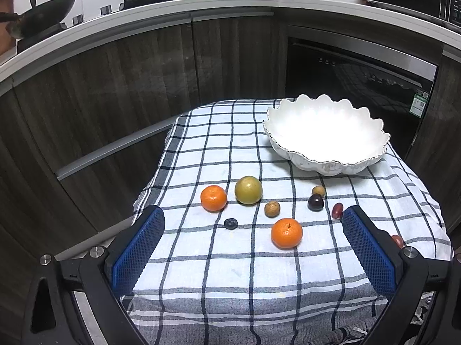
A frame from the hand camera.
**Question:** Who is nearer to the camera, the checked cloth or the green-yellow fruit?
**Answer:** the checked cloth

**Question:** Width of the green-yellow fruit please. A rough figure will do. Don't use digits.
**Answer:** five centimetres

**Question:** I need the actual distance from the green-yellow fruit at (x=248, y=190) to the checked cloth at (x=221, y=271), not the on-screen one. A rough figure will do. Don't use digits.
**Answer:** fourteen centimetres

